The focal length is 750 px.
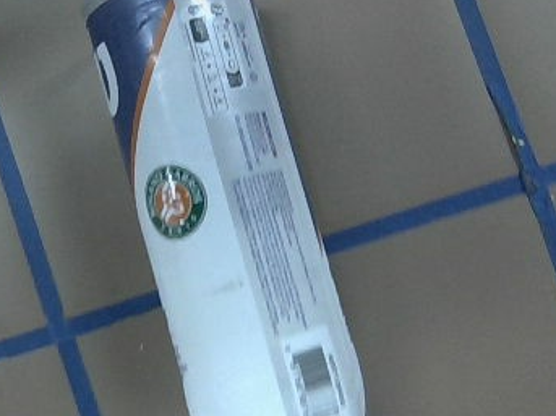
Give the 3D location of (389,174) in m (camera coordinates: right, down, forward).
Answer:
(0.058, -0.018, 0.407)

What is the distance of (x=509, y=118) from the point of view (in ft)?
1.345

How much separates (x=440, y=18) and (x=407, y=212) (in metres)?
0.104

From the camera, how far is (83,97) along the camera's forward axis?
0.402 m

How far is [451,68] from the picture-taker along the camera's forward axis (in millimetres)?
410

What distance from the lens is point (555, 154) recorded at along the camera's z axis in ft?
1.345

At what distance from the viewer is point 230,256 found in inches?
12.90

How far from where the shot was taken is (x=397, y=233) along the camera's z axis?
405 mm

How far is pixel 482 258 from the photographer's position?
1.333 ft

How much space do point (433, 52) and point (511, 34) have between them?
41 millimetres

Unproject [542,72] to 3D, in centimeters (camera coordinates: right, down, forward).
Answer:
(13.7, -7.1, 41.2)

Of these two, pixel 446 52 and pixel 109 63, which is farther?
pixel 446 52

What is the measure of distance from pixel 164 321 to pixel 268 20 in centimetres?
17.1

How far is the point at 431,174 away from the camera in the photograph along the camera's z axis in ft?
1.337

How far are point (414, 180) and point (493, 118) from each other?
5.2 centimetres

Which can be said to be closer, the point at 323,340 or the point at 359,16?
the point at 323,340

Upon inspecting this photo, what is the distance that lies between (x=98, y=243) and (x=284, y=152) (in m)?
0.123

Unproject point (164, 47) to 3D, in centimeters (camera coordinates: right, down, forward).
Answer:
(-5.0, -7.1, 33.2)

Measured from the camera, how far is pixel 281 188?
33.8cm

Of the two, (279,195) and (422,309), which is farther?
(422,309)

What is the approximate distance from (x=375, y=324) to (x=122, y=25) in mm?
200
